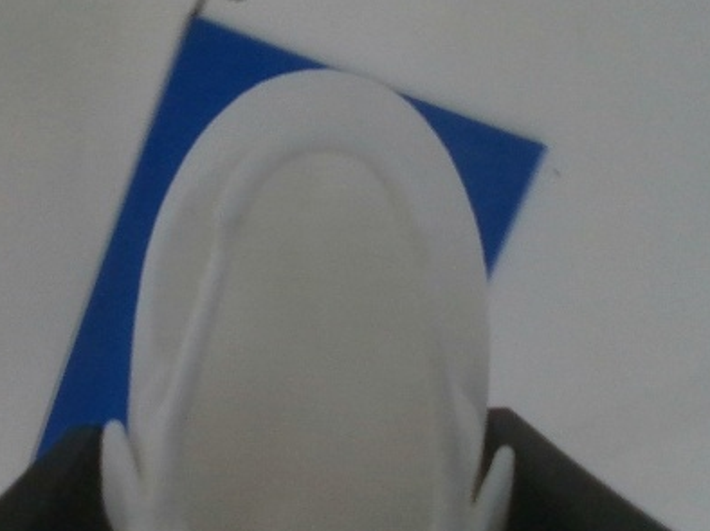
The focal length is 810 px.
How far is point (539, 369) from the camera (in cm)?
21.2
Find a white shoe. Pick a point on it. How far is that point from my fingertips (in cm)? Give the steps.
Where the fingertips would meet: at (303, 477), depth ≈ 11.9 cm
White shoe: at (291, 465), depth ≈ 12.1 cm
Forward = object depth - fingertip depth = 12.1 - 11.9 = 0.2 cm
Right of the fingertips ≈ -0.2 cm
Down from the fingertips ≈ -0.1 cm
Distance = √(forward² + right² + down²) = √(0.2² + (-0.2)² + (-0.1)²) = 0.3 cm
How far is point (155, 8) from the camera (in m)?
0.217
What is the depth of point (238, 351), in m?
0.136
